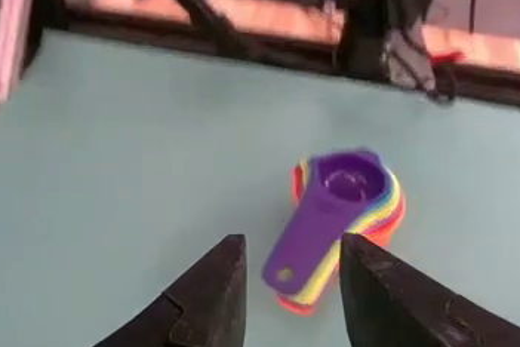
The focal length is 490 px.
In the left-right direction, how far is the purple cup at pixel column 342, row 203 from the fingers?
right 48 mm
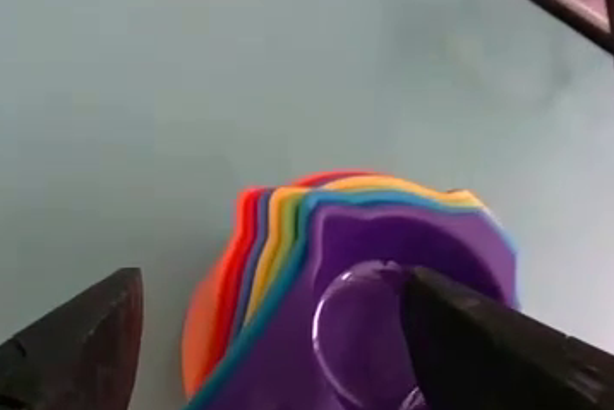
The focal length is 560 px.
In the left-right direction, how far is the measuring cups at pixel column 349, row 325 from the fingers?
right 14 mm
